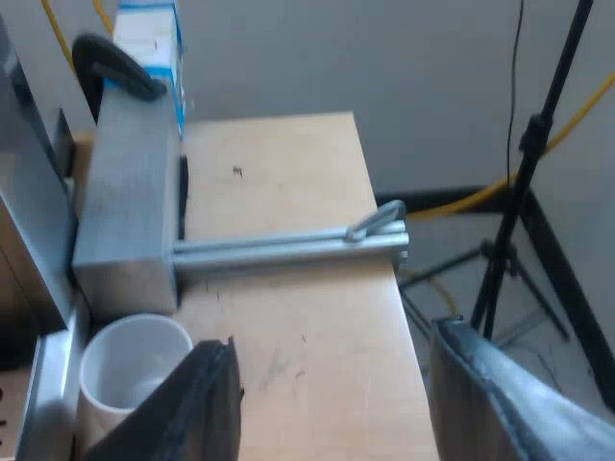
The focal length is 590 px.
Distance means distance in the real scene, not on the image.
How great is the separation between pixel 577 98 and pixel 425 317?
646 millimetres

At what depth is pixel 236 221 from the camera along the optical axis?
0.672 metres

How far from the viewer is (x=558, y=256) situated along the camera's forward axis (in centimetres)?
158.5

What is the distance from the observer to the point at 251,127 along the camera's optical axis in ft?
2.613

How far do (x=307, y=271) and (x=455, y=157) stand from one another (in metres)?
1.126

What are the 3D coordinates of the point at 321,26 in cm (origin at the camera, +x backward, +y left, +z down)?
(-130.8, -1.1, -47.6)

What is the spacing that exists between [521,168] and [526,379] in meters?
0.920

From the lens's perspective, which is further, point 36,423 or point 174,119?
point 174,119

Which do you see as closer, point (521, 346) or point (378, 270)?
point (378, 270)

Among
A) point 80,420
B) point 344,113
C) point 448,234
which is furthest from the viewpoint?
point 448,234

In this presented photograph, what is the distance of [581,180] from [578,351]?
16.67 inches

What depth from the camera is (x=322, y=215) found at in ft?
2.232

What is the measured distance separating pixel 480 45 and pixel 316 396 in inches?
44.52

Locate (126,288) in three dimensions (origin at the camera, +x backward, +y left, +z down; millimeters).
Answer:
(-547, 176, 44)

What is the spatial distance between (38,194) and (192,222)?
208mm

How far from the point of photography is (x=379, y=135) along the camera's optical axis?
1.551m

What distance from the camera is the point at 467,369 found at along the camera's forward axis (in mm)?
97

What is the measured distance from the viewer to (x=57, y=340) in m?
0.497

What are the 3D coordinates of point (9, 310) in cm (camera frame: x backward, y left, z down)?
(-47.6, 24.7, 5.6)

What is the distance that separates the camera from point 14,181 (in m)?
0.435

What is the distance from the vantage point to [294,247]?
601mm

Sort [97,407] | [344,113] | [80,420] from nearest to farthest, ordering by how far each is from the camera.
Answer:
[97,407], [80,420], [344,113]

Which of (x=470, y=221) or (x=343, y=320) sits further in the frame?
(x=470, y=221)
